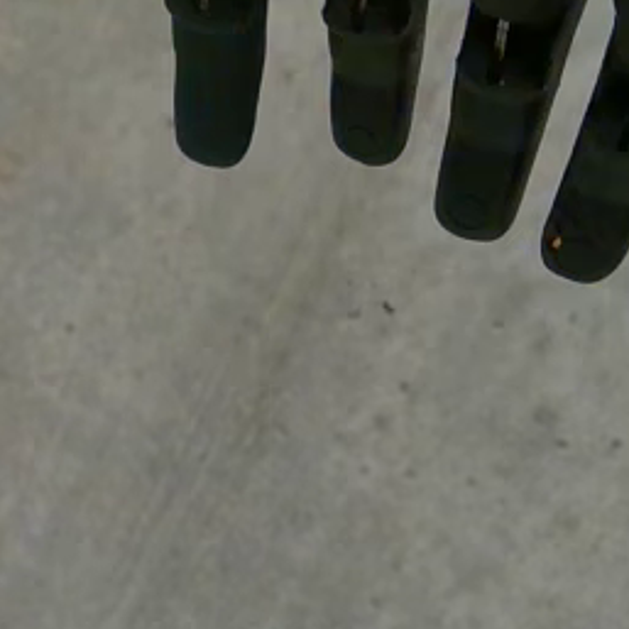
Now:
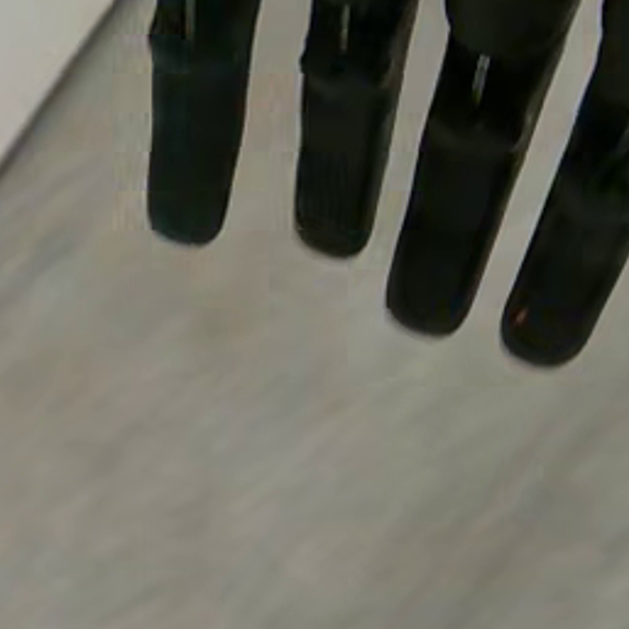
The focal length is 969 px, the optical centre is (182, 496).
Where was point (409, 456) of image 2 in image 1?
[195, 266]
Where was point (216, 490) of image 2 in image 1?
[20, 332]
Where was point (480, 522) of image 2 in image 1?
[268, 316]
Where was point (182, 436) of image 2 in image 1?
out of view
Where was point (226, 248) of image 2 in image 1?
out of view
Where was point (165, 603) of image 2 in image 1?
out of view
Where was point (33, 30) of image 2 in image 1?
out of view
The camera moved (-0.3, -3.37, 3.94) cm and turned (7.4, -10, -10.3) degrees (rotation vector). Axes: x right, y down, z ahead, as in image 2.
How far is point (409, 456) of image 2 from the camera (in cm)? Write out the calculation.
In image 1: (195, 266)
Lens distortion: small
With the camera's turn undone = (195, 266) rotated by (-7.4, 10, 10.3) degrees = (394, 412)
Parallax in y = 412 − 456 = -44 px
Pixels from centre = 412 − 496 = -84 px
Depth = (focal length × move down − pixels from centre × move ahead) / parallax = (969 × (-3.37) − (-84) × 3.94) / (-44) = (-3265.53 − (-330.96)) / (-44) = -2934.57 / (-44) = 66.7 cm
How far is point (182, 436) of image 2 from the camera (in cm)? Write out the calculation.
In image 1: out of view, so can't triangulate
Estimated depth ≈ 75.5 cm
